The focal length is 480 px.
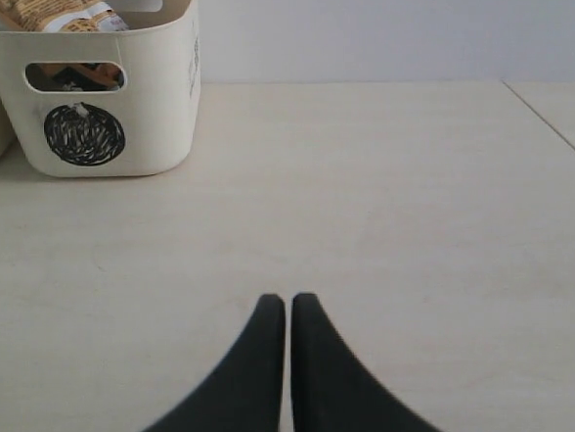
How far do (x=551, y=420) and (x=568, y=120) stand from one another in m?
0.430

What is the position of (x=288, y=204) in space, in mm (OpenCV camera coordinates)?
(1, -11, 442)

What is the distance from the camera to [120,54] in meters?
0.385

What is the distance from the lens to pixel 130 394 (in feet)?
0.959

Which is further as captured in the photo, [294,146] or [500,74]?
[500,74]

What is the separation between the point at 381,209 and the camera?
17.22 inches

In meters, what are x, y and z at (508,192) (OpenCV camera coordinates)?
(0.211, -0.023, 0.460)

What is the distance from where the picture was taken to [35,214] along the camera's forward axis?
42.9 cm

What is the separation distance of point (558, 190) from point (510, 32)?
0.277 metres

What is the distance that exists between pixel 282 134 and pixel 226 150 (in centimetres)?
7.0

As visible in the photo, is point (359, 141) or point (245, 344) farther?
point (359, 141)

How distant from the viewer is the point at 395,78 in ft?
2.193

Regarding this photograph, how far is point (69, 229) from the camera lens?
41.2cm

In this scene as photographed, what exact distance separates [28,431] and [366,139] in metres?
0.409

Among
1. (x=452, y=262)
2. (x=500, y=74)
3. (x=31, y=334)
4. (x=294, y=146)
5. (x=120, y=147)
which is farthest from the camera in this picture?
(x=500, y=74)

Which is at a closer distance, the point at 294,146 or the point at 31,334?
the point at 31,334

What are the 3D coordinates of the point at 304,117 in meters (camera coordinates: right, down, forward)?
(0.021, -0.121, 0.586)

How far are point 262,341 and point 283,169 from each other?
40.3 cm

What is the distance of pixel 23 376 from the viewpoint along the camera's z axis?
30.2 centimetres

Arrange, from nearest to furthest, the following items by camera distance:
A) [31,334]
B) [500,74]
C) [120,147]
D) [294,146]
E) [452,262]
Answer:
[31,334], [452,262], [120,147], [294,146], [500,74]

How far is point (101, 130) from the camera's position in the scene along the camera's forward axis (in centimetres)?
43.1

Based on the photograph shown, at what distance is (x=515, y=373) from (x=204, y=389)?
0.931 feet

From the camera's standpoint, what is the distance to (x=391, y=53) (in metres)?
0.644
